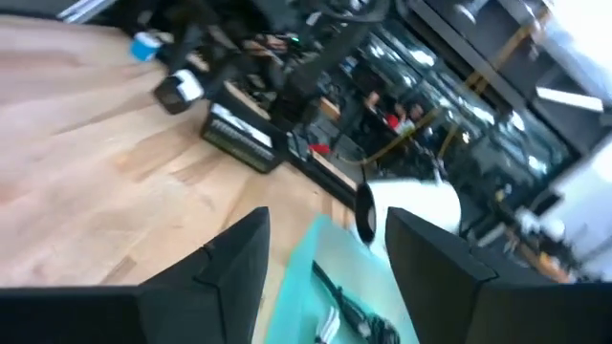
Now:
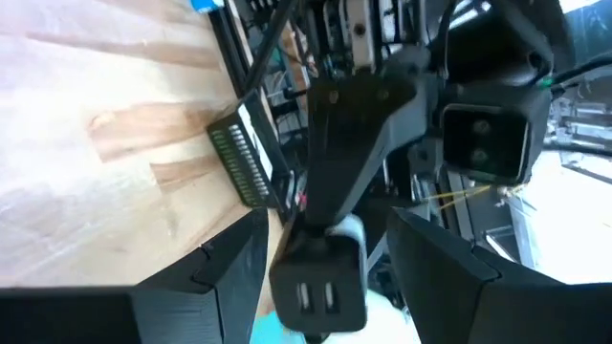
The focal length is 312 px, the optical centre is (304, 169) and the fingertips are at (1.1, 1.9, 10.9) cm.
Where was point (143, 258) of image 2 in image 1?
[195, 228]
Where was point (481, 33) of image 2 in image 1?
out of view
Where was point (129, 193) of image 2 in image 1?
[165, 194]
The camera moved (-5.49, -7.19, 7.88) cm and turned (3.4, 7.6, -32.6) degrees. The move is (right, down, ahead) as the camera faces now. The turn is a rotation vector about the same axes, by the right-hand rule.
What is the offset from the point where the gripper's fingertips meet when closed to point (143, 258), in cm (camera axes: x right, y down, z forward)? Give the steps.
Same point in image 1: (195, 228)
Lens distortion: small
With the camera's turn undone = (195, 228) rotated by (-3.4, -7.6, 32.6) degrees = (126, 165)
Shift in y = 165 − 258 = -93 px
Pixels from centre = 165 − 169 = -4 px
Depth = (focal length × move down − pixels from centre × move ahead) / shift = (312 × (-7.19) − (-4) × 7.88) / (-93) = (-2243.28 − (-31.52)) / (-93) = -2211.76 / (-93) = 23.8 cm
Right of the camera ≈ -12.4 cm
Down from the camera ≈ 6.9 cm
Offset = (right, down, depth) − fingertips = (-12.4, 6.9, 23.8) − (1.1, 1.9, 10.9) = (-13.5, 5.0, 12.9) cm
Would closing now pinch that exact spot? no
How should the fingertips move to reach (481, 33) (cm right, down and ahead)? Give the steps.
Same point in image 1: out of view, so can't triangulate
Depth by eye ≈ 15.5 cm
Right of the camera = (x − centre x) × depth / focal length = (481 − 304) × 15.5 / 312 = 8.8 cm
Down from the camera = (y − centre y) × depth / focal length = (33 − 169) × 15.5 / 312 = -6.8 cm
Offset = (right, down, depth) − fingertips = (8.8, -6.8, 15.5) − (1.1, 1.9, 10.9) = (7.7, -8.7, 4.6) cm
Would closing now pinch that exact spot? no
